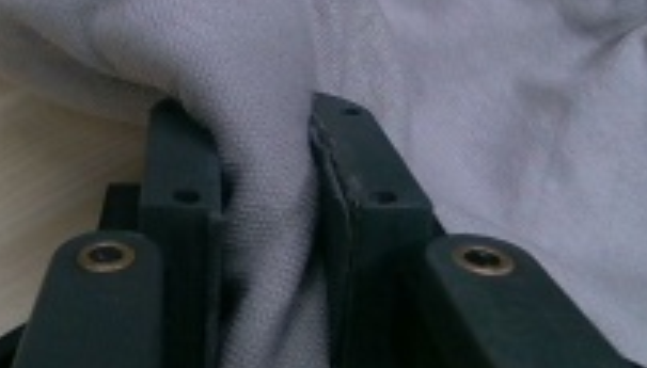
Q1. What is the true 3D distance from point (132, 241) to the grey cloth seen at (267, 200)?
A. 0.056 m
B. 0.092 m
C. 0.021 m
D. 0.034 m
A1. C

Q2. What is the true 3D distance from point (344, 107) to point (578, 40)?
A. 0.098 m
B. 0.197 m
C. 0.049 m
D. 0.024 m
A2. A

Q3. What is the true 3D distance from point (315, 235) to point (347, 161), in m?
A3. 0.011 m

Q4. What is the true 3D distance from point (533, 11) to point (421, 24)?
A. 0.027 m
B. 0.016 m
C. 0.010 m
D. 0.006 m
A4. A

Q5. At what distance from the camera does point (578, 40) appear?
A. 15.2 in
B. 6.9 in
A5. B

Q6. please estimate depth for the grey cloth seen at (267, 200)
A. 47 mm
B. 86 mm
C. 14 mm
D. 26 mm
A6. B

